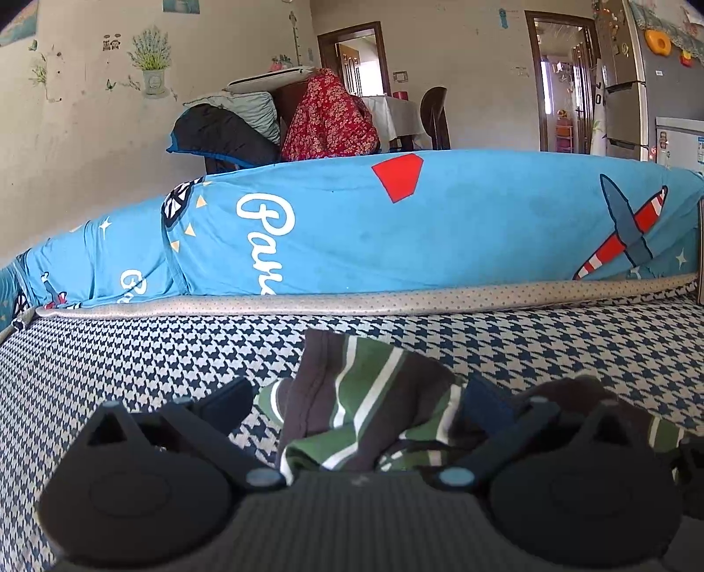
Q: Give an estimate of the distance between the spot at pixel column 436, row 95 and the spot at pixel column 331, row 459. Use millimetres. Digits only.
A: 2024
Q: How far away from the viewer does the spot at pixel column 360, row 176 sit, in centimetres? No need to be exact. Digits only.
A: 38
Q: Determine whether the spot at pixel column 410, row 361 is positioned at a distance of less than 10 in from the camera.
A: yes
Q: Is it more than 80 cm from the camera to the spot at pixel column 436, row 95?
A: yes
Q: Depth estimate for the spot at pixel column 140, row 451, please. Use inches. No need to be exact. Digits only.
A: 2
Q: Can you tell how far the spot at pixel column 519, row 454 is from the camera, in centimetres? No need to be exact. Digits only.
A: 7
